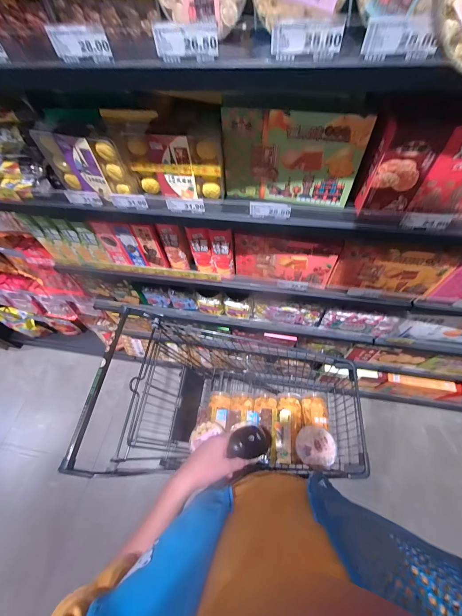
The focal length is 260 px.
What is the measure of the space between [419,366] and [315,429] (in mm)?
633

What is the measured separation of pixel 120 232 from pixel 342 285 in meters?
0.68

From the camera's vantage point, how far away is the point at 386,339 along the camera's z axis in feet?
3.33

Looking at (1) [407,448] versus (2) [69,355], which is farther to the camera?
(2) [69,355]

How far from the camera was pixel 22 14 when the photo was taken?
43.6 centimetres

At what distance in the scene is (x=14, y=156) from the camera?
67.2 cm

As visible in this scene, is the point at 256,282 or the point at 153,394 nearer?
the point at 256,282

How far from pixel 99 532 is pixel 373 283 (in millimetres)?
2065

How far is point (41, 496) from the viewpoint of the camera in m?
1.63

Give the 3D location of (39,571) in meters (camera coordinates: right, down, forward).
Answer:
(-1.147, 1.577, 1.559)

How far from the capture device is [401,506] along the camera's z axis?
136.8 cm

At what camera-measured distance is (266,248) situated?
0.73m

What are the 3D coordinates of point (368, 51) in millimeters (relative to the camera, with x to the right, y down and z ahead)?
(181, -339, 344)

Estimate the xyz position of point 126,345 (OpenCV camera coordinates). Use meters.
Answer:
(-0.648, 0.234, 1.607)

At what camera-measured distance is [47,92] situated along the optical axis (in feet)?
1.99

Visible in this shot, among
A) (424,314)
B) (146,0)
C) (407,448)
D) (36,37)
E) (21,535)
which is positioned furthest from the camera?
(21,535)

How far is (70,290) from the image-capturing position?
1166 mm

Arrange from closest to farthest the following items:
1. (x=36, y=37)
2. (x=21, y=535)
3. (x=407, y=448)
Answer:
1. (x=36, y=37)
2. (x=407, y=448)
3. (x=21, y=535)

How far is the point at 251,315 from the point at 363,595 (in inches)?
34.18

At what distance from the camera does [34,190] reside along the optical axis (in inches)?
25.90

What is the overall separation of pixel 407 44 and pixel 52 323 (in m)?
1.92

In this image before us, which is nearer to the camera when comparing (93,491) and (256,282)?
(256,282)

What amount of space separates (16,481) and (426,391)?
2.46 metres
